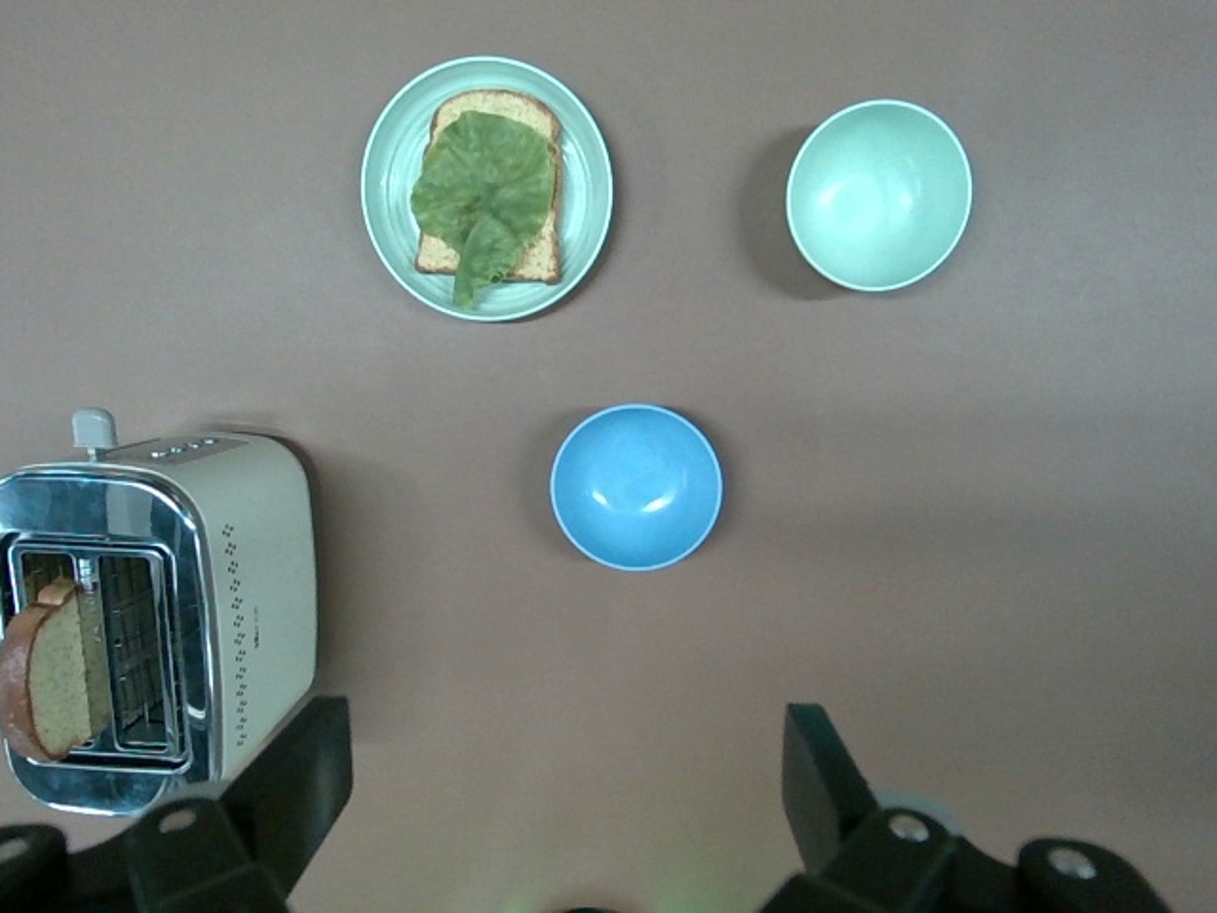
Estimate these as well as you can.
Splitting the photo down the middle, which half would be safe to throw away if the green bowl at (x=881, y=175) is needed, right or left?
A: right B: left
B: left

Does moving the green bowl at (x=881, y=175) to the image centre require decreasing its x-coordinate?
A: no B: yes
B: yes

